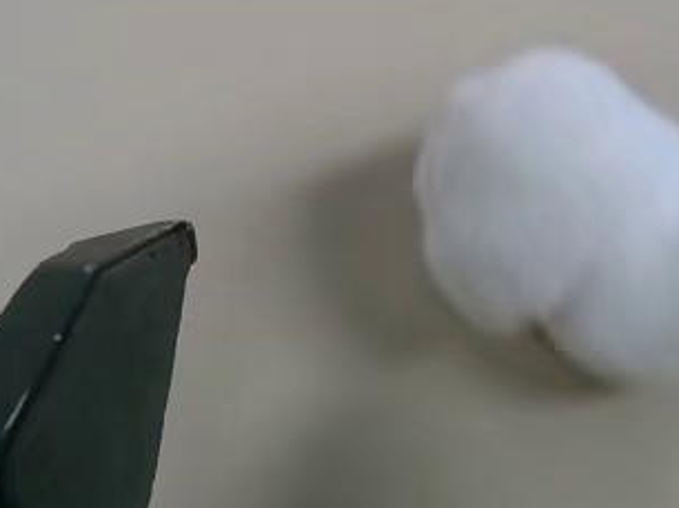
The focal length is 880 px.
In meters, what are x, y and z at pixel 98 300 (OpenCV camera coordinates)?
(-0.020, 0.004, 0.076)

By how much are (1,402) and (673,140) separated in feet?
0.368

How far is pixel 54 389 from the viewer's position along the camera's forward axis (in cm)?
6.8

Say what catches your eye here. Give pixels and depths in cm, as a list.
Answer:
- pompom (580, 214): 13.2 cm

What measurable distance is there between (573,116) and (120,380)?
0.282 feet

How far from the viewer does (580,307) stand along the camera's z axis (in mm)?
134

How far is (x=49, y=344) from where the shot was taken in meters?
0.070

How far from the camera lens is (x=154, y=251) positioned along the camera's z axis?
0.090 metres

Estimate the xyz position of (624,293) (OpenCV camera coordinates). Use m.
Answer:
(0.044, 0.006, 0.132)

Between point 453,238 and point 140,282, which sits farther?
point 453,238

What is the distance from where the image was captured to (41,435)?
6.6 cm

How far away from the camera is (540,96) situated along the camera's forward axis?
0.455 feet

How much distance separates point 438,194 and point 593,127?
0.028 m

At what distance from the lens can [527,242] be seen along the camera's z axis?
0.135 metres

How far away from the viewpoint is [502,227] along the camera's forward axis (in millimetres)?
137

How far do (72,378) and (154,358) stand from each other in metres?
0.020
